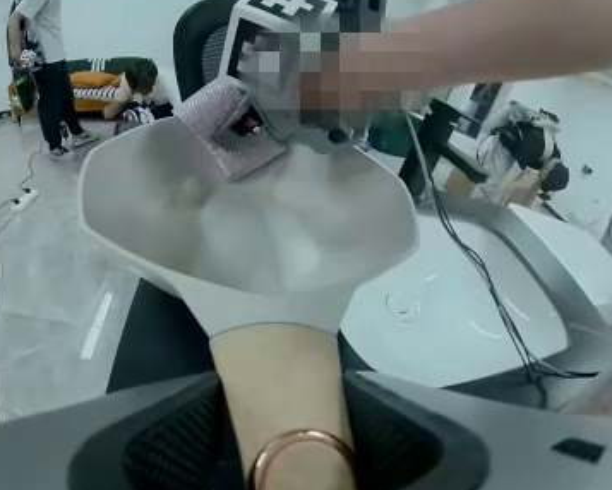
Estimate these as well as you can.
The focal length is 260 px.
### How far is the spot at [234, 175] from me, looking through this camera, in m?
0.330 metres

### Need depth of the spot at [420, 132] from the camera. (in m)
0.417 metres

### I want to know how far the spot at [98, 293] is from the camera. (in m)
0.938 metres

### For this image, determine the depth of the spot at [122, 309]. (in m)
0.935 metres

### distance camera the spot at [148, 370]
(in m)
0.159 metres

### Depth reading at the spot at [216, 156], in m?
0.318 metres

### Give me the range from the camera to the spot at [167, 35]. (in m)
2.224 metres

### The spot at [167, 35] is how far from the spot at [148, 370], in m?
3.562 metres

